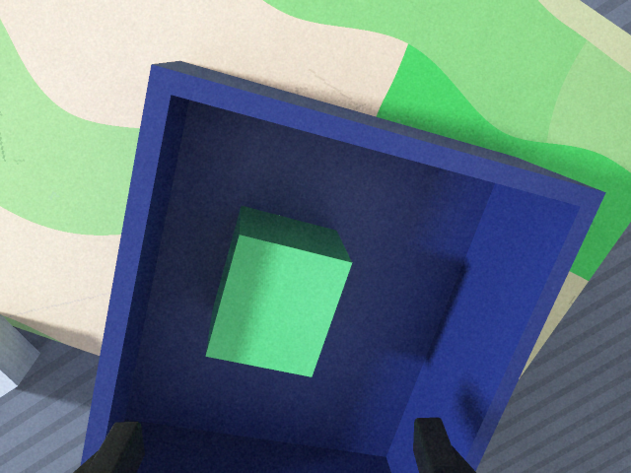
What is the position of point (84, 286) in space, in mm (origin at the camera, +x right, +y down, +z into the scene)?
(-92, 20, 205)

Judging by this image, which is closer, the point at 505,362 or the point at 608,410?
the point at 505,362

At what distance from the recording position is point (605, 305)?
238mm

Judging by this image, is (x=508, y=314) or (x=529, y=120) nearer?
(x=508, y=314)

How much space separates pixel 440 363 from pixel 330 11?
14.6 cm

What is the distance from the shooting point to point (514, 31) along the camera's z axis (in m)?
0.19

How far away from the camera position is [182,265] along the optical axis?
0.20 meters

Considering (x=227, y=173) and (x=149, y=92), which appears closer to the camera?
(x=149, y=92)

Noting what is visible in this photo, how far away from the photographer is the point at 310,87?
0.622ft

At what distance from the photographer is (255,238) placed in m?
0.17

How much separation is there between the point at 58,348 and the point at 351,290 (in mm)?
124

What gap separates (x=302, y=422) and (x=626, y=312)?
160 mm

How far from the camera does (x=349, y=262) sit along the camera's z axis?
0.573 ft

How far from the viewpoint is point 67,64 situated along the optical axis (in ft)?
0.58

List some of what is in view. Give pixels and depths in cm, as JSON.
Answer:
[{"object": "block", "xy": [277, 293], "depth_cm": 17.5}, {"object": "bin", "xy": [401, 307], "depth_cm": 22.2}]

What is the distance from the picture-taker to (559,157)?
0.691 feet

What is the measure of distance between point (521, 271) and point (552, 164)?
2.35 inches

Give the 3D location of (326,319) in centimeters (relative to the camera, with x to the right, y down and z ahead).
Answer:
(0.4, 2.9, 18.1)
